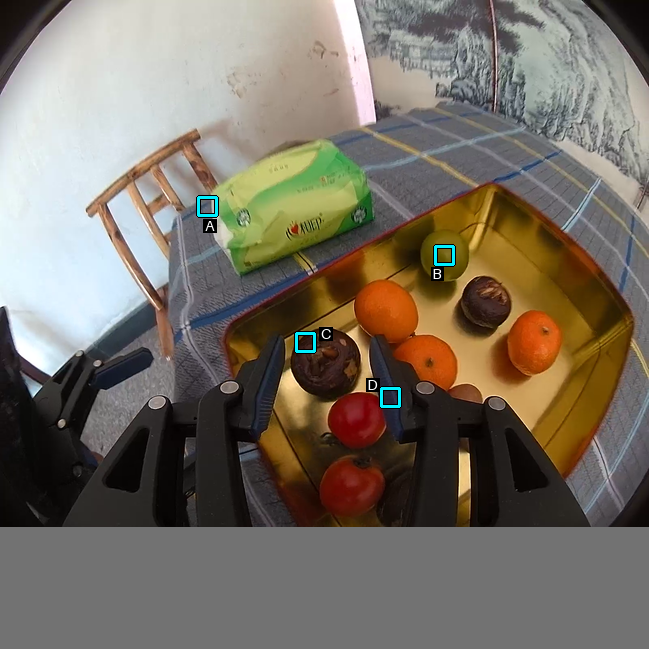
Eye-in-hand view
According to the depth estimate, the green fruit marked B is 153 millimeters from the camera.
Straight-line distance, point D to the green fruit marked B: 110 millimeters.
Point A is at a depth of 311 millimeters.
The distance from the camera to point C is 140 millimeters.
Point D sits 77 millimeters from the camera.
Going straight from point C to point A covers 264 millimeters.
